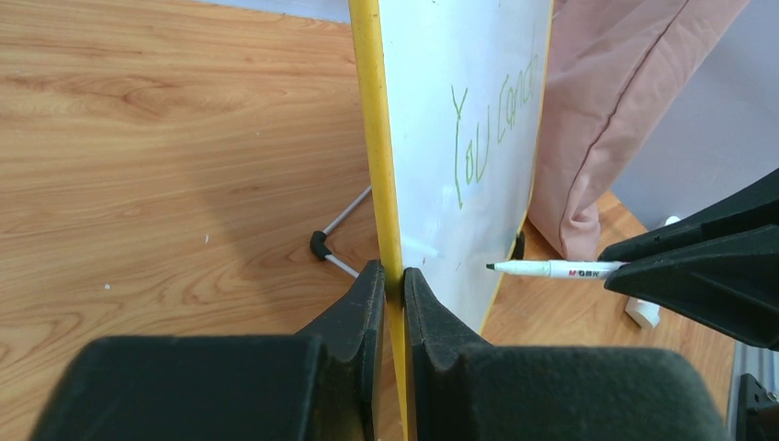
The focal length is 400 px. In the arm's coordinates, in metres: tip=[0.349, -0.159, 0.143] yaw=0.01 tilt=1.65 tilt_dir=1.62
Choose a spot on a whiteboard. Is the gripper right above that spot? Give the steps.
Whiteboard: at (466, 46)
Going straight down, the gripper lands at: (394, 273)
Gap right in the image ≈ 0.001 m
Gap up in the image ≈ 0.075 m
Image right, in the arm's axes = (cos(yaw), sin(yaw)) = (cos(0.01), sin(0.01)) = (1.000, 0.010)
Image up, in the arm's axes = (-sin(yaw), cos(yaw)) = (-0.010, 1.000)
Move = gap right * image right + gap up * image up = 0.001 * (1.000, 0.010) + 0.075 * (-0.010, 1.000) = (0.000, 0.075) m
Goal = tip + move = (0.349, -0.159) + (0.000, 0.075) = (0.349, -0.084) m
Length of the move = sqrt(0.000^2 + 0.075^2) = 0.075 m
Lined up (within 0.02 m)? 0.075 >= 0.02, so no
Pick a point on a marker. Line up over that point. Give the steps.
Marker: at (539, 268)
Going straight down, the gripper lands at: (394, 273)
Gap right in the image ≈ 0.093 m
Gap up in the image ≈ 0.045 m
Image right, in the arm's axes = (cos(yaw), sin(yaw)) = (cos(0.01), sin(0.01)) = (1.000, 0.010)
Image up, in the arm's axes = (-sin(yaw), cos(yaw)) = (-0.010, 1.000)
Move = gap right * image right + gap up * image up = 0.093 * (1.000, 0.010) + 0.045 * (-0.010, 1.000) = (0.093, 0.046) m
Goal = tip + move = (0.349, -0.159) + (0.093, 0.046) = (0.442, -0.113) m
Length of the move = sqrt(0.093^2 + 0.046^2) = 0.104 m
Lined up before the move (within 0.02 m)? 0.104 >= 0.02, so no
